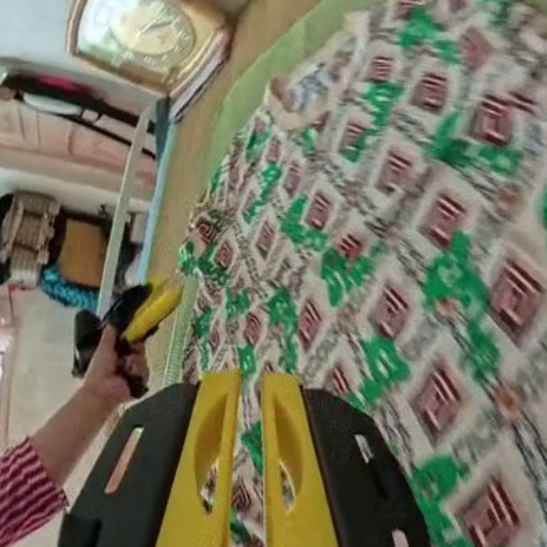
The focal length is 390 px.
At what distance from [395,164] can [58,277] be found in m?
2.518

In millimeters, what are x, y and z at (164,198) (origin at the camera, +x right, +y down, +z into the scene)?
(-323, -234, 1174)

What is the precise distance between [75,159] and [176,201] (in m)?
1.397

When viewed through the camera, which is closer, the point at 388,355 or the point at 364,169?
the point at 388,355

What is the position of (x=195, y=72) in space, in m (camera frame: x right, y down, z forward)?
(-0.210, -0.591, 1.089)

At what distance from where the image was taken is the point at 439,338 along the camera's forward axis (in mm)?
309

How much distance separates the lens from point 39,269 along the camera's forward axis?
228.5 cm

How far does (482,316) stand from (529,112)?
0.180 m

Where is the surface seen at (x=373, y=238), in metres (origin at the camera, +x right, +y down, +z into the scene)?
(0.103, -0.039, 0.411)

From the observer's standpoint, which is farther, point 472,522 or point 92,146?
point 92,146

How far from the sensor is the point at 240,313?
60.6cm

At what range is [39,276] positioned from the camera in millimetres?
2337

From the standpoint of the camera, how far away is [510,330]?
0.259 meters

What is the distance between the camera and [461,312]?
300 mm

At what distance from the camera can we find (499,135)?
31.0cm

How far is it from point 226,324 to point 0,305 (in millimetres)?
2845

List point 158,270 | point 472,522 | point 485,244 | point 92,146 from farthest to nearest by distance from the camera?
point 92,146 > point 158,270 > point 485,244 > point 472,522

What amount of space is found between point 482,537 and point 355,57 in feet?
1.838

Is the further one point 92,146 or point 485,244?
point 92,146

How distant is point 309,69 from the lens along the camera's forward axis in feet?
1.976

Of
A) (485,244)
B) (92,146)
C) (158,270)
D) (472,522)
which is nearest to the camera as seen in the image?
(472,522)

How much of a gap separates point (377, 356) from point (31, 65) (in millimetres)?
1467

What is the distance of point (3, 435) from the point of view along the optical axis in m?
2.633
